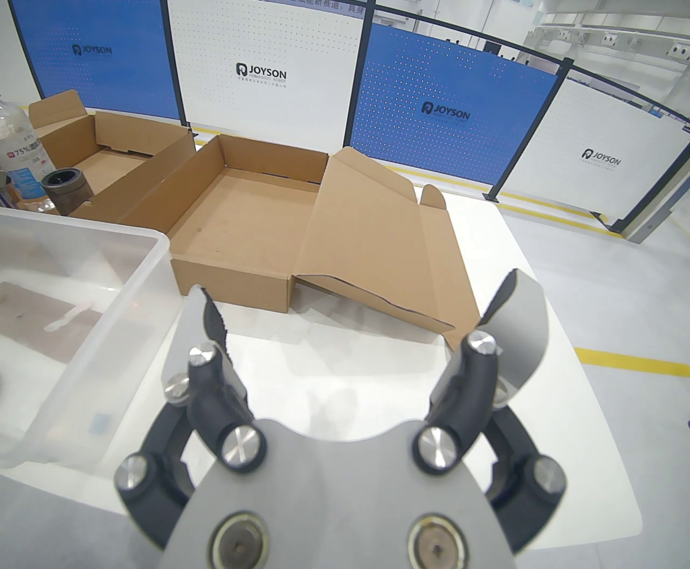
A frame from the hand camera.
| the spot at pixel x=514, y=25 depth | 2.075 m |
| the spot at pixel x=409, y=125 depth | 2.114 m |
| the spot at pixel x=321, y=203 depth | 0.372 m |
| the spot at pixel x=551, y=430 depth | 0.272 m |
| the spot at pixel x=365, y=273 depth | 0.321 m |
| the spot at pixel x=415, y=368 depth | 0.297 m |
